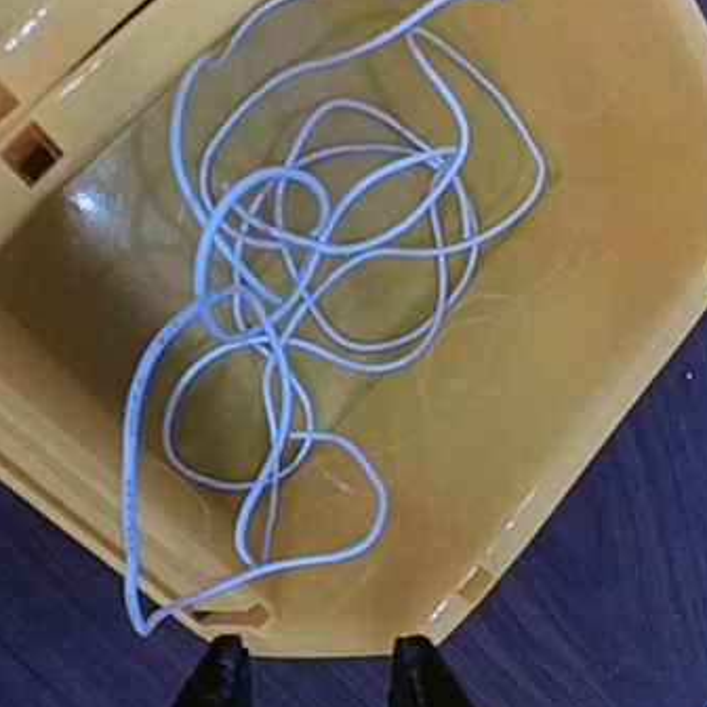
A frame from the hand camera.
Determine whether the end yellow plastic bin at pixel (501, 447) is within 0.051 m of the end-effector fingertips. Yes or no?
No.

